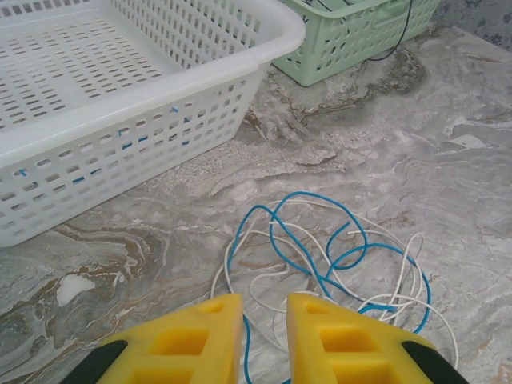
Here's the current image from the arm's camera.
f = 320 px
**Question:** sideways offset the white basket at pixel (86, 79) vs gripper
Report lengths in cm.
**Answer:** About 17.5 cm left, I think.

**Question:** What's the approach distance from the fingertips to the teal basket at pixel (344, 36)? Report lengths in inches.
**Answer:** Around 10.8 in to go.

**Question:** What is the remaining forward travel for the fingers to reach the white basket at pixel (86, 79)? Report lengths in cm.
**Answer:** Estimated 25.2 cm.

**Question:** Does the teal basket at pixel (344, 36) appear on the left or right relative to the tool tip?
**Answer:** Easy: right.

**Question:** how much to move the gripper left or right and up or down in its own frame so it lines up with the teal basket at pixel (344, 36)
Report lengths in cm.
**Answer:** It's 7.8 cm right and 7.8 cm up in the gripper's frame.

